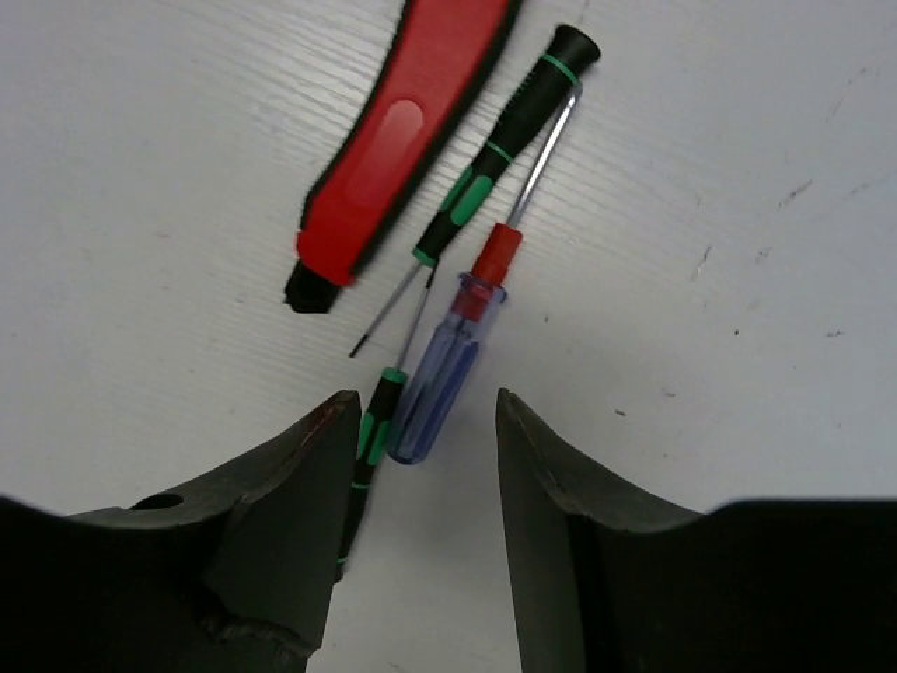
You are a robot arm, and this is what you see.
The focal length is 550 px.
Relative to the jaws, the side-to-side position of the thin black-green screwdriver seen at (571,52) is 4.8 cm to the right.
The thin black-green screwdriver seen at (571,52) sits 19.2 cm from the camera.
